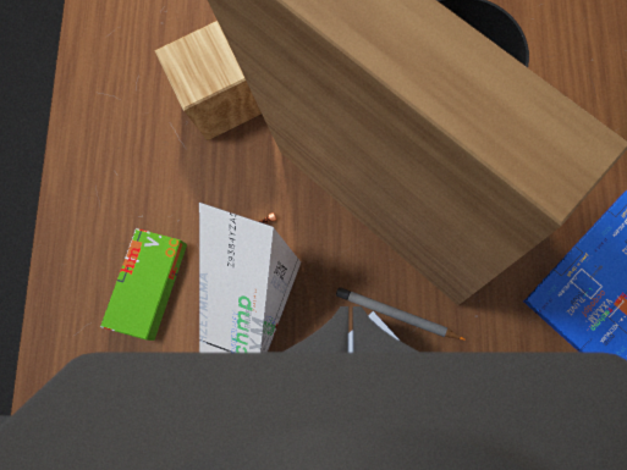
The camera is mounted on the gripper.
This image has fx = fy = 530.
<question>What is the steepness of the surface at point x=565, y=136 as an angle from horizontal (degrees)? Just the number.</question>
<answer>0</answer>
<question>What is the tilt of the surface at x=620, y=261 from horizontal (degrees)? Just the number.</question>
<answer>0</answer>
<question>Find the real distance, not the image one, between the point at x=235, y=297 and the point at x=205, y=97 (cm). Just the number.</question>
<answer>13.9</answer>
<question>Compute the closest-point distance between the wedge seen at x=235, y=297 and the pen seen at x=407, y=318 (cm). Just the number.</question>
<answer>3.2</answer>
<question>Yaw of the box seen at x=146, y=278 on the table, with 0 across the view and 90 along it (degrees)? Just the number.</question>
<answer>74</answer>
